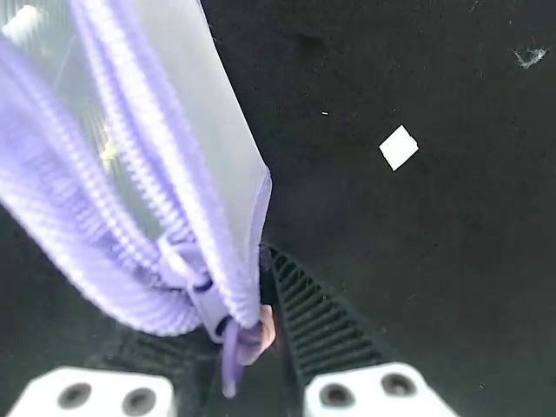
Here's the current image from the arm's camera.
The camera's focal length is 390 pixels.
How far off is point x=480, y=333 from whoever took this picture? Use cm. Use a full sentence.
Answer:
Measured from the camera, point x=480, y=333 is 30.7 centimeters away.
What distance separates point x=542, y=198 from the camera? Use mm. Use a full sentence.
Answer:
Measured from the camera, point x=542, y=198 is 294 millimeters away.
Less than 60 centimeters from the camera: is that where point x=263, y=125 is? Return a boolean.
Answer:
True
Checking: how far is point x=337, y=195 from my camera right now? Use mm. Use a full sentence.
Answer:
From the viewpoint of this photo, point x=337, y=195 is 280 millimeters away.
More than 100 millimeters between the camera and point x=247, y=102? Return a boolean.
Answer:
True
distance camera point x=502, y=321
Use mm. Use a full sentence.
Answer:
The distance between the lens and point x=502, y=321 is 307 millimeters.
